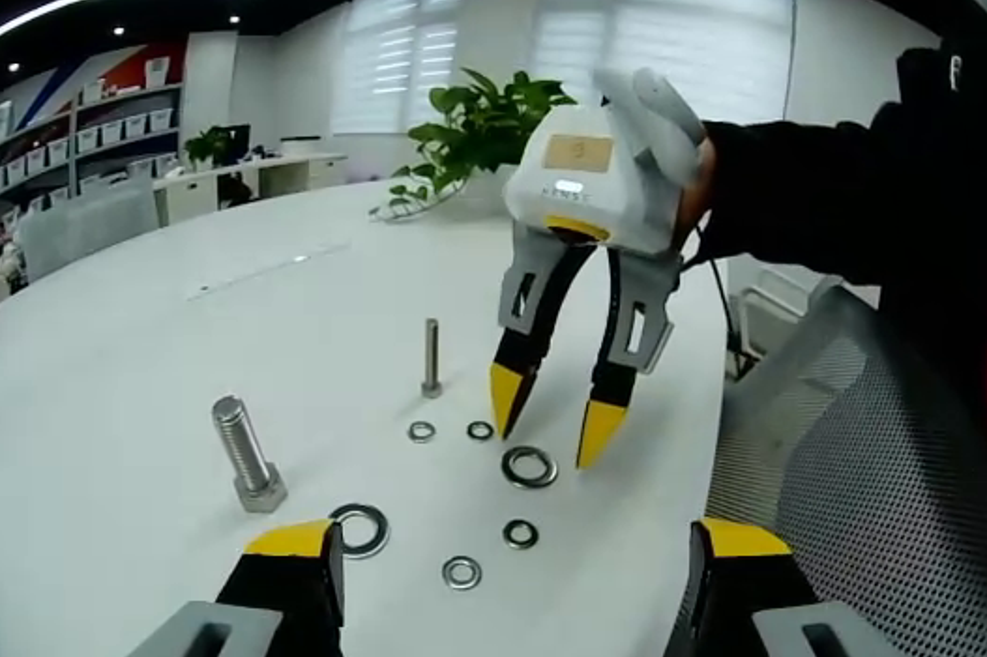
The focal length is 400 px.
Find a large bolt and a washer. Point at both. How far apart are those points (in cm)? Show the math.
Large bolt: at (261, 487), depth ≈ 17.9 cm
Washer: at (514, 453), depth ≈ 25.3 cm
Gap in the image plane ≈ 13.9 cm
Depth gap = 25.3 − 17.9 = 7.4 cm
Total distance = √(gap in the image plane² + depth gap²) = √(13.9² + 7.4²) = 15.7 cm
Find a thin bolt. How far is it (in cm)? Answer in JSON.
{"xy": [431, 388], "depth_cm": 29.3}
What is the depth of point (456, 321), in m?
0.406
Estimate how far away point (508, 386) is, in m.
0.226
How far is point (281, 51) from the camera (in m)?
3.500
